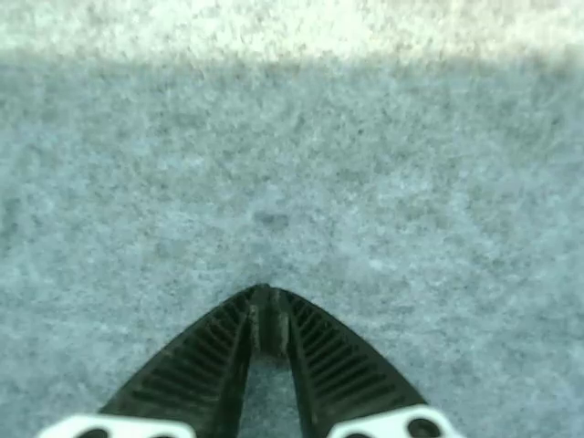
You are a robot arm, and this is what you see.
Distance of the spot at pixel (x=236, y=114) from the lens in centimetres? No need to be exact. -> It's 11 centimetres away.
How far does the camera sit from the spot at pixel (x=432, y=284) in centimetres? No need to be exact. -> It's 12 centimetres away.
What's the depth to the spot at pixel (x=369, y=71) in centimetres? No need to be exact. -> 11 centimetres or so.
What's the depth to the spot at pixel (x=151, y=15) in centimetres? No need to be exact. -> Maybe 11 centimetres.
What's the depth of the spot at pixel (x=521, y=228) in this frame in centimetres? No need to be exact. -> About 11 centimetres from the camera.
